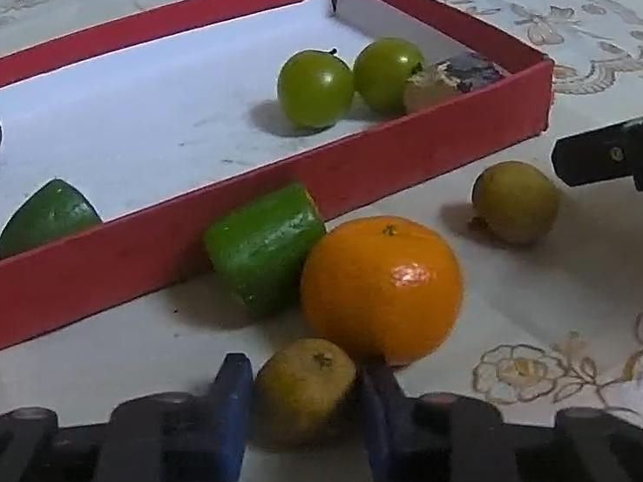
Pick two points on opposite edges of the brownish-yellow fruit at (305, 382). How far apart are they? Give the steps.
Actual size ~ 2.5 cm
Opposite edges: (301, 445), (308, 338)
Apparent size = sqrt((308 - 301)**2 + (445 - 338)**2) = 107 px
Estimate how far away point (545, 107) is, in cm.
26.4
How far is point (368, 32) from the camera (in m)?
0.372
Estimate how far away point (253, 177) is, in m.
0.197
